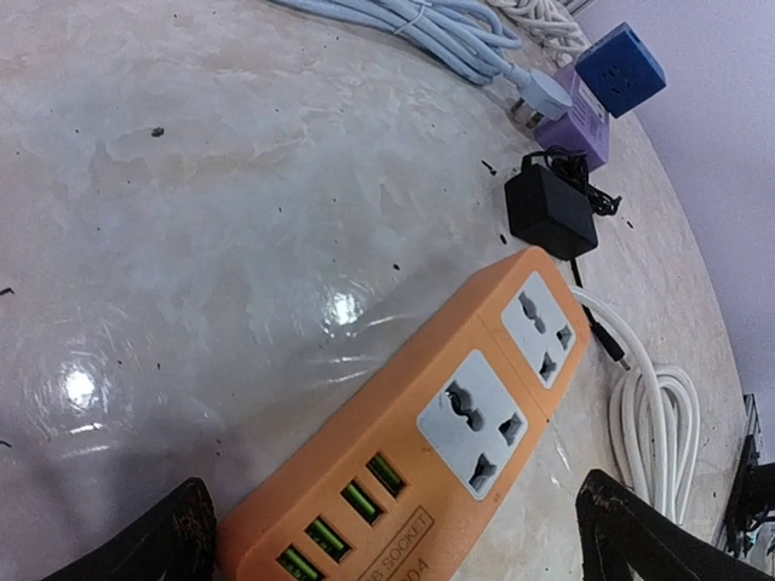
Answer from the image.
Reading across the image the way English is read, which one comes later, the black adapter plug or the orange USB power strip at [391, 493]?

the black adapter plug

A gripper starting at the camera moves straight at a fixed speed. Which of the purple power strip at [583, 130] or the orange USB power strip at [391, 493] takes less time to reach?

the orange USB power strip

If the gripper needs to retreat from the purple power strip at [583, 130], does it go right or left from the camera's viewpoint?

left

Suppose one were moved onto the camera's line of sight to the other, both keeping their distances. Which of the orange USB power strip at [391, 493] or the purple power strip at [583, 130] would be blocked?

the purple power strip

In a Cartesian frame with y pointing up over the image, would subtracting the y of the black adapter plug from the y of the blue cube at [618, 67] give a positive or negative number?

positive

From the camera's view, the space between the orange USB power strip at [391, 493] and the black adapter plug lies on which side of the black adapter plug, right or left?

left

